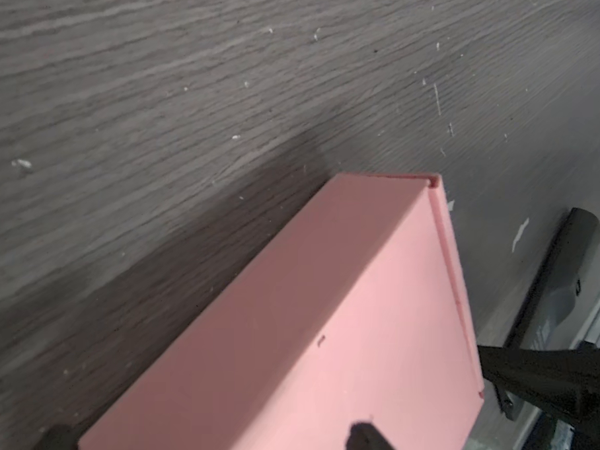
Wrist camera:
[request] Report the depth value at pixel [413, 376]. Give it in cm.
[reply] 16.4 centimetres.
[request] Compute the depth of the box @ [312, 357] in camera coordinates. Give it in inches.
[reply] 4.8 inches from the camera.
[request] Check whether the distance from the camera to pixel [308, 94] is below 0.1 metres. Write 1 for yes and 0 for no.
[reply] 0
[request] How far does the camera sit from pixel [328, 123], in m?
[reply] I'd estimate 0.183 metres.
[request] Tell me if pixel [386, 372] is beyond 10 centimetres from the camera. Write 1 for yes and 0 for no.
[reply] 1
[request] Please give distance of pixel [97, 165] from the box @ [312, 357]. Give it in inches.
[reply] It comes to 2.9 inches.
